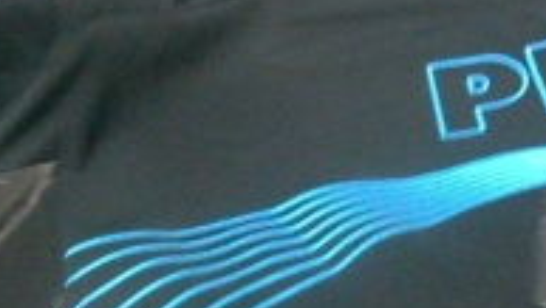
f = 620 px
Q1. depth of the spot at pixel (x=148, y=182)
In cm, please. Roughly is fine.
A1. 23 centimeters.

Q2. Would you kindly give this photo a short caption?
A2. Dark fabric with a blue wavy-line print

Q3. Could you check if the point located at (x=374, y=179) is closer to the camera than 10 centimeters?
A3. No.

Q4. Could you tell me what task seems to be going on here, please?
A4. The robot may be about to handle or fold a piece of cloth, though no action is clearly visible.

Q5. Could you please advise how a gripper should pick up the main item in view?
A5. Pinch a fold of the soft fabric gently and lift slowly so it doesn't slip or snag.

